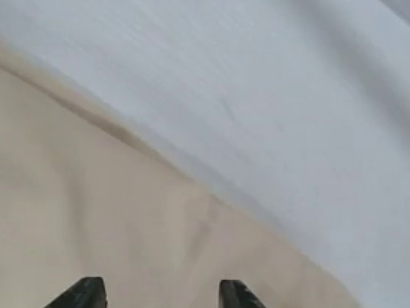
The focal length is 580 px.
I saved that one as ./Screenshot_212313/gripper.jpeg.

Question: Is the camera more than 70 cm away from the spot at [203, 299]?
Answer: No

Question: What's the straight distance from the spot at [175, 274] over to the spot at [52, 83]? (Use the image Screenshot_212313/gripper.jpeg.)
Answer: About 10.9 cm

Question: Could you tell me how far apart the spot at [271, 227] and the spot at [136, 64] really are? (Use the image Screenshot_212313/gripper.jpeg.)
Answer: About 13.1 cm

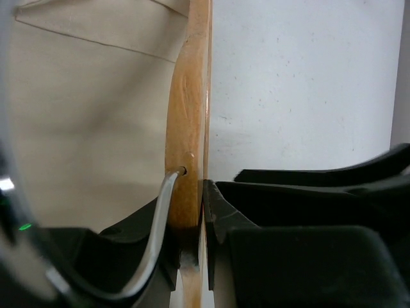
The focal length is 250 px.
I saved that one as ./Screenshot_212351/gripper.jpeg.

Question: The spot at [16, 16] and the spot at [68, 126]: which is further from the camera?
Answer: The spot at [68, 126]

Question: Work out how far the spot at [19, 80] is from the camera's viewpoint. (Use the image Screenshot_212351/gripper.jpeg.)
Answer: About 14.3 cm

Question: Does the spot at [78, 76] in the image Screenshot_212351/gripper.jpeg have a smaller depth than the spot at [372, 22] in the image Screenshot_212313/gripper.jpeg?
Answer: Yes

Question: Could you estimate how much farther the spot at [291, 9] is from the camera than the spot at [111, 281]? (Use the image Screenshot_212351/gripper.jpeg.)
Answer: About 26.3 cm

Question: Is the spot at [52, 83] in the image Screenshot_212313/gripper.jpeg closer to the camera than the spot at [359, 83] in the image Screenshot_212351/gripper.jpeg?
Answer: Yes

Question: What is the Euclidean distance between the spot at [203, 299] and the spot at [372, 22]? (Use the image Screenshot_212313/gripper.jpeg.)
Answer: About 23.6 cm

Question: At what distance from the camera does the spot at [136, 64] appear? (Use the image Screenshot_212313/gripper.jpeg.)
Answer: About 30.8 cm

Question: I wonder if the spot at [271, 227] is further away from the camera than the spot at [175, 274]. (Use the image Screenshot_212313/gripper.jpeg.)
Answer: Yes

